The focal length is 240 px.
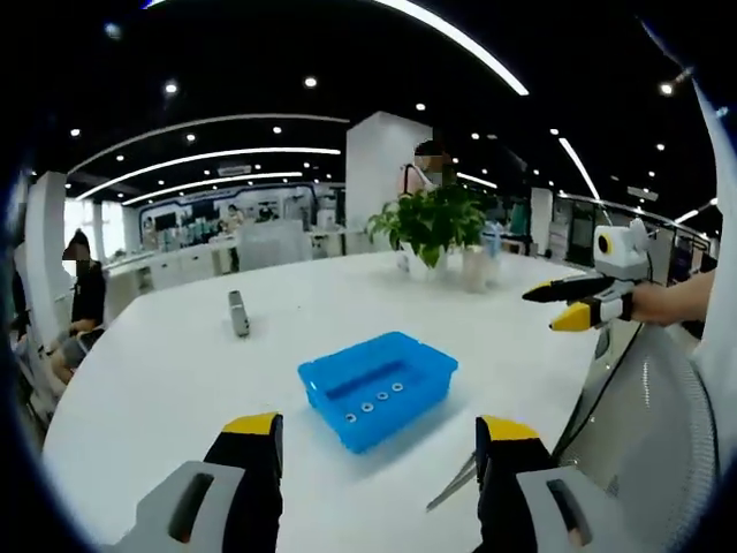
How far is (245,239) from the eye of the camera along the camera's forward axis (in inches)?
56.22

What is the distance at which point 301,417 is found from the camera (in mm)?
262

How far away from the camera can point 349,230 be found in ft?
10.49

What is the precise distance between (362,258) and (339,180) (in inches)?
180.33

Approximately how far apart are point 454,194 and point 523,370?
1.906ft

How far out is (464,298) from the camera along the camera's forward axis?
2.175 ft

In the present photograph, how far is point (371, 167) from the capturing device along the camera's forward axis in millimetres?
3024

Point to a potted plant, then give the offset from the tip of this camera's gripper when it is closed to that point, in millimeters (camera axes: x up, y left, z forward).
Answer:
(432, 220), offset (287, -144, 560)

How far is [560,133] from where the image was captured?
2.45 meters

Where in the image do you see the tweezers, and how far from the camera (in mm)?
[451,487], 173 mm

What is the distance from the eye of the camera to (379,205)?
304.0 centimetres

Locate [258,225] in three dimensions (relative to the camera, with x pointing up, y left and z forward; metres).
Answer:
(0.515, 0.864, 1.494)

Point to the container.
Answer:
(378, 387)

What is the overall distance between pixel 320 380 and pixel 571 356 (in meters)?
0.46

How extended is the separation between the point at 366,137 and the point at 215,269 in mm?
2686

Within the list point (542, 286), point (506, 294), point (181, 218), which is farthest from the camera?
point (181, 218)

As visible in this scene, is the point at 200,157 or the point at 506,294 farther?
the point at 200,157

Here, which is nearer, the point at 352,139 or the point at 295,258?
the point at 295,258

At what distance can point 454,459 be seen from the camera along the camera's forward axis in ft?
0.68

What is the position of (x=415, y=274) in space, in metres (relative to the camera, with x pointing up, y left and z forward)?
(0.086, -0.120, 0.868)
